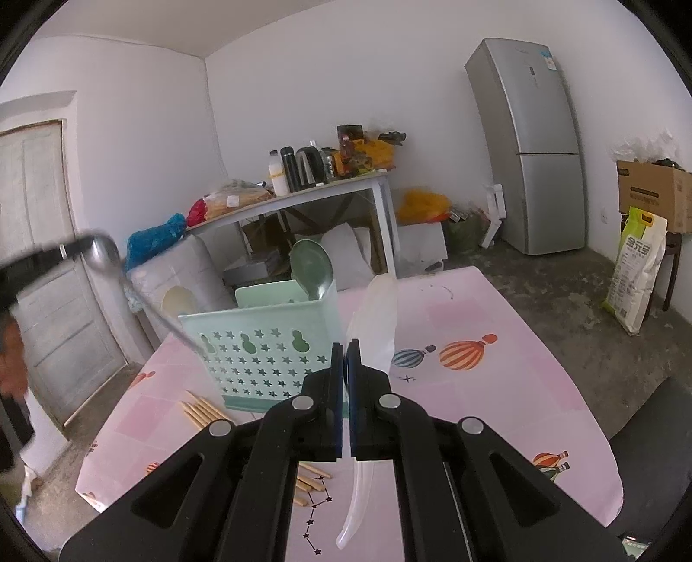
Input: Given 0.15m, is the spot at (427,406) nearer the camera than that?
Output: No
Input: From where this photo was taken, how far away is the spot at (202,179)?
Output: 2.09m
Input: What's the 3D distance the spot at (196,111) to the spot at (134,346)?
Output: 2.23m
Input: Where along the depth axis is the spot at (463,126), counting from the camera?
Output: 1.76m
